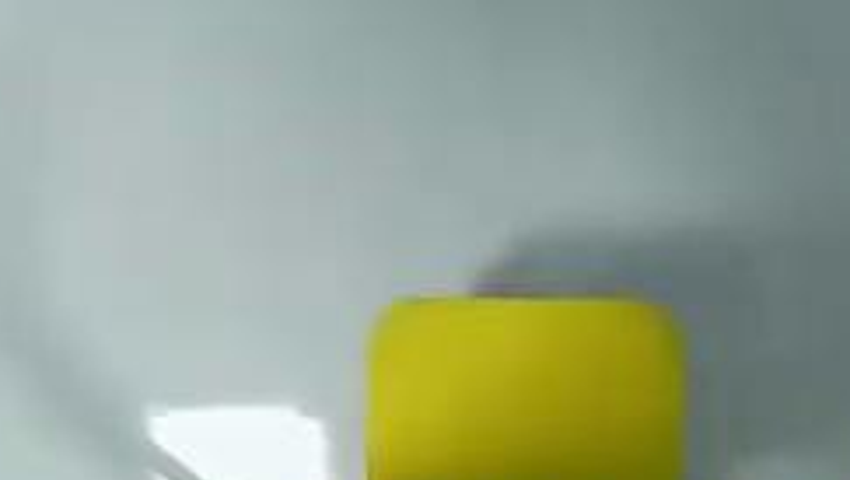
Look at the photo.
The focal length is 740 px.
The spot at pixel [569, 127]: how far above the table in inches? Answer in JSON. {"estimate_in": 0.0}
